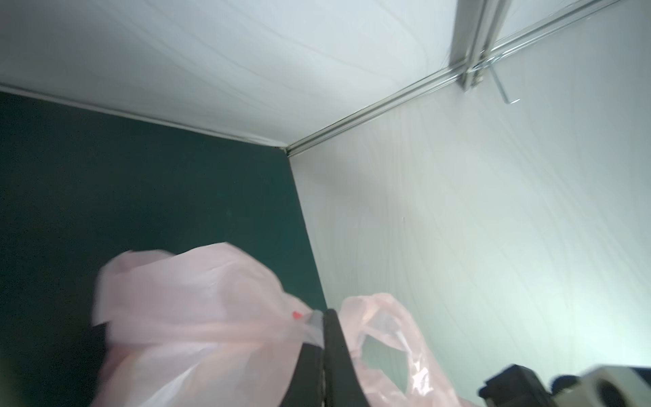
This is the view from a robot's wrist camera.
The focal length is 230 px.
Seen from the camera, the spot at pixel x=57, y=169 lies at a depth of 11.6 inches.
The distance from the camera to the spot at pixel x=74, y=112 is 12.7 inches.
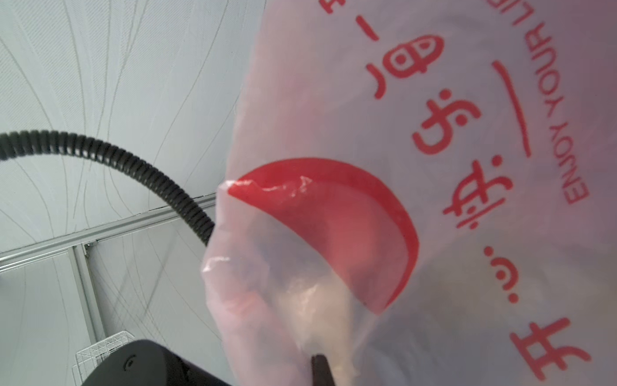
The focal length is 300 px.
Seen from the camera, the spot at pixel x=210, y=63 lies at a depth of 21.4 inches.
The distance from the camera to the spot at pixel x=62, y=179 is 23.1 inches.
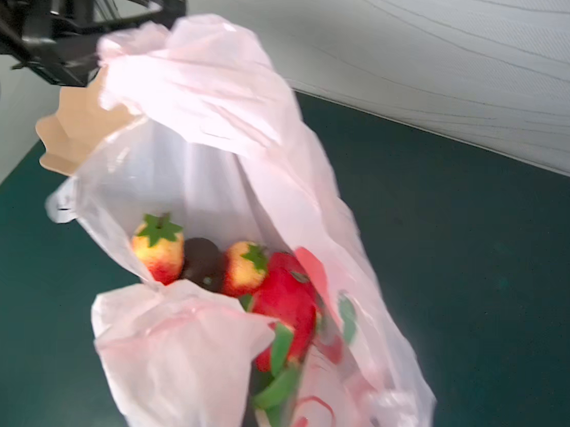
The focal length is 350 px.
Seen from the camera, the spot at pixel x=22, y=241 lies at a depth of 22.0 inches.
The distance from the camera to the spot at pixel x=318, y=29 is 21.7 inches.
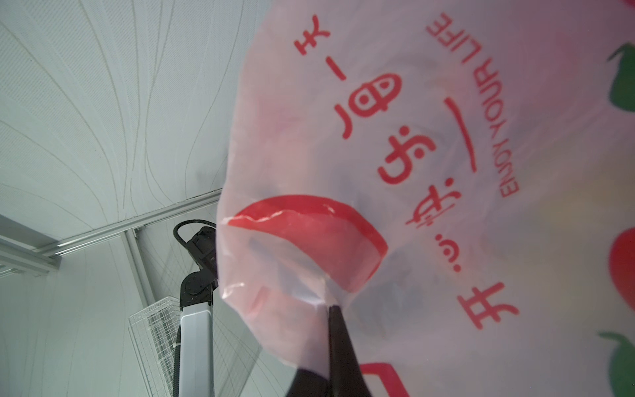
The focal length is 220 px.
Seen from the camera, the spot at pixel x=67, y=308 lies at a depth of 23.5 inches.
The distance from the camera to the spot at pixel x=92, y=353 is 22.9 inches.
